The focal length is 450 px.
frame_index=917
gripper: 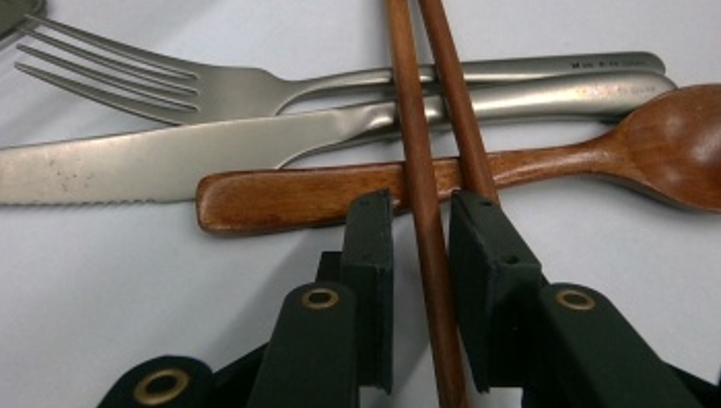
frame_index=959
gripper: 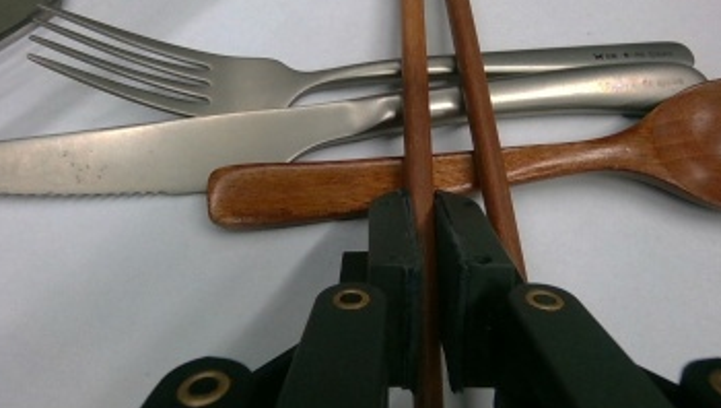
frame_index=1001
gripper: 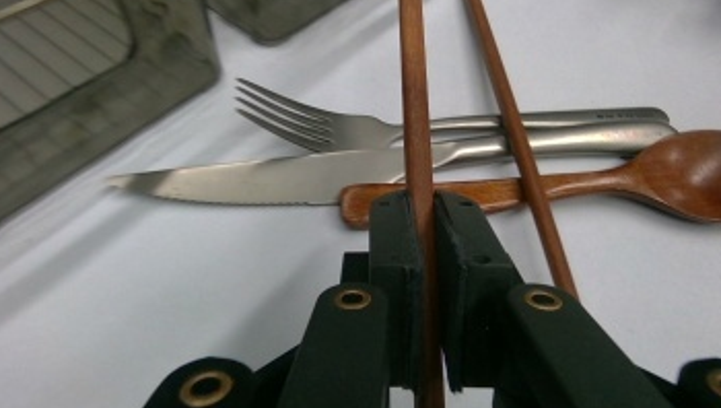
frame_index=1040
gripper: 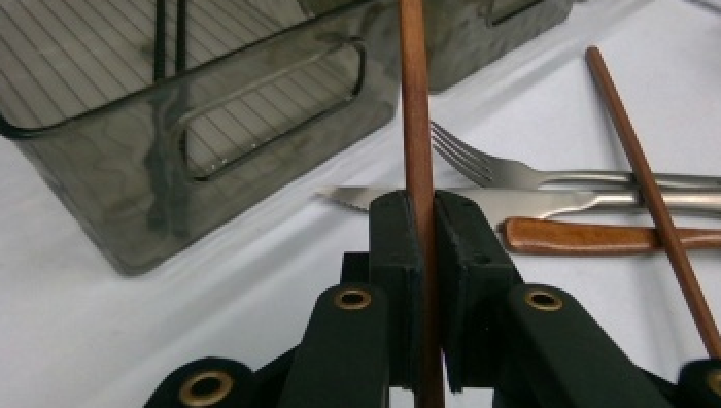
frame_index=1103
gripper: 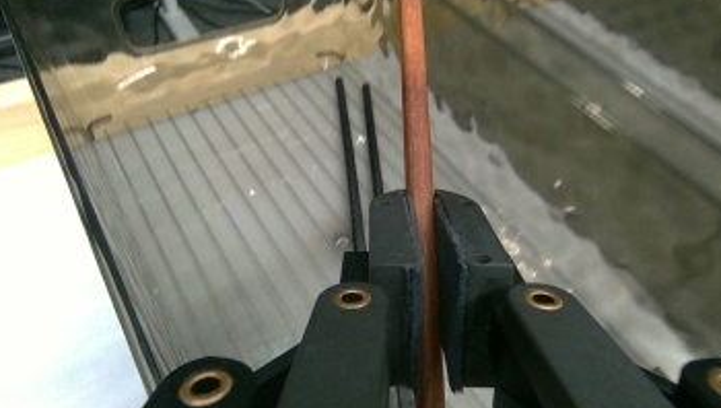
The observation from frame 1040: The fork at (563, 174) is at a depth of 8.5 in.
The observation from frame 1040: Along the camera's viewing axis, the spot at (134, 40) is 10.3 in out.
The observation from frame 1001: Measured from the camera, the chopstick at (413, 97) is 4.1 in away.
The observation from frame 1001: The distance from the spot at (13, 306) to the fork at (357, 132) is 5.1 in.
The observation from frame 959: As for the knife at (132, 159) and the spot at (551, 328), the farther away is the knife at (132, 159).
